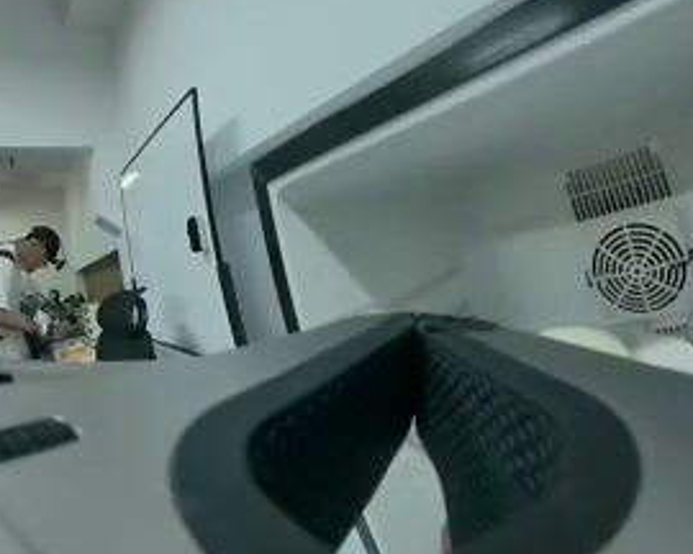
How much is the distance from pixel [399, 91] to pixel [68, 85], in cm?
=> Just about 332.3 centimeters.
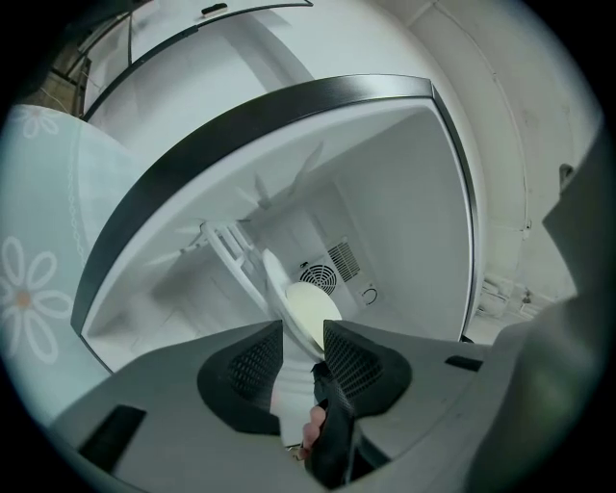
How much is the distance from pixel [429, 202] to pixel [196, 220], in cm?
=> Just about 19.6 centimeters.
